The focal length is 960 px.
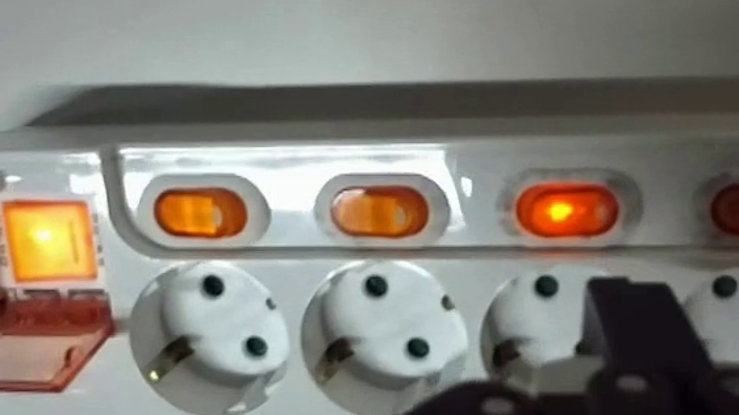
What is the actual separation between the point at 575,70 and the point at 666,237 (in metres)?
0.053

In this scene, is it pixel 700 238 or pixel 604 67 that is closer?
pixel 700 238

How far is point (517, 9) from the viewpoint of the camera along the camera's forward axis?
237mm

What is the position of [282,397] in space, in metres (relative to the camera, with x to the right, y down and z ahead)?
(-0.021, 0.046, 0.233)

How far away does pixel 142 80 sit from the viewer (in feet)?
0.859

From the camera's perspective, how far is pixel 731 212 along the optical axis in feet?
0.664

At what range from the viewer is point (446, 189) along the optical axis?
215 mm

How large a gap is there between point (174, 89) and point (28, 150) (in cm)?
4.3

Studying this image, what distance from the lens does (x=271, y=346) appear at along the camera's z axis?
0.817ft

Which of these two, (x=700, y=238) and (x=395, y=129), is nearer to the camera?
(x=700, y=238)

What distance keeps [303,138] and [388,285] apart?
4.2 cm

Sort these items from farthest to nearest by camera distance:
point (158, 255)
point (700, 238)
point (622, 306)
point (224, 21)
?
point (224, 21) → point (158, 255) → point (700, 238) → point (622, 306)

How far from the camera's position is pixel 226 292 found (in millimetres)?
247

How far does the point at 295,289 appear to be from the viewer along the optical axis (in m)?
0.225

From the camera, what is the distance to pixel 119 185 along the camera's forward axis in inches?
9.09

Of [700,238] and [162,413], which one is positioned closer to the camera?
[700,238]

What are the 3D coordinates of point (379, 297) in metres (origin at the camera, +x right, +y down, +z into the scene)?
(0.003, 0.022, 0.239)

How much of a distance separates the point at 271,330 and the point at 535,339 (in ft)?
0.220

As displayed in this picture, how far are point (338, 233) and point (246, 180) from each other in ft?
0.079

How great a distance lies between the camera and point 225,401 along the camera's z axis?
0.798 feet

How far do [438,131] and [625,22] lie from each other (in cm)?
5.4

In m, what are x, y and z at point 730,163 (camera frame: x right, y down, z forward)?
(0.077, -0.009, 0.200)

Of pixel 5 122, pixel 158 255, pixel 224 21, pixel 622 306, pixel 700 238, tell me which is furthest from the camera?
pixel 5 122
